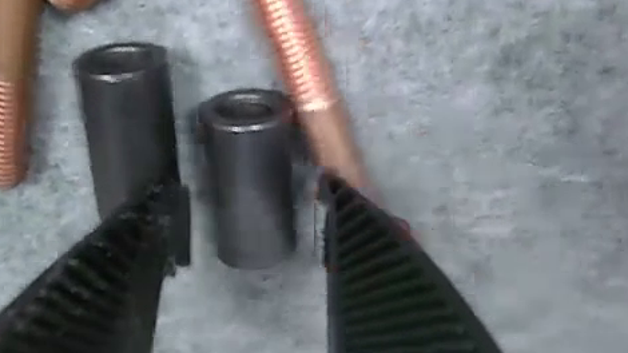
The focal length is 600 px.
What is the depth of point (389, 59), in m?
0.114
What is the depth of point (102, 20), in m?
0.114
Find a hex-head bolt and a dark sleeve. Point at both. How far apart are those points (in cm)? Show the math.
Hex-head bolt: at (12, 4), depth ≈ 10.6 cm
Dark sleeve: at (250, 170), depth ≈ 11.3 cm
Gap in the image plane ≈ 5.1 cm
Depth gap = 11.3 - 10.6 = 0.7 cm
Total distance = √(gap in the image plane² + depth gap²) = √(5.1² + 0.7²) = 5.1 cm
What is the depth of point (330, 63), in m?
0.115
